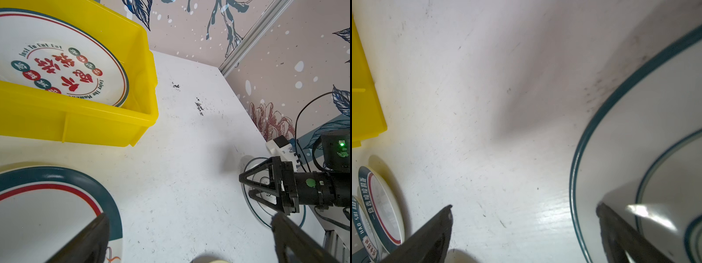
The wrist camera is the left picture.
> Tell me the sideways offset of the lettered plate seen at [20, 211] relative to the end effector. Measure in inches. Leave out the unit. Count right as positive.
-7.1
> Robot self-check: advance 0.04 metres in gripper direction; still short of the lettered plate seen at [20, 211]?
Yep
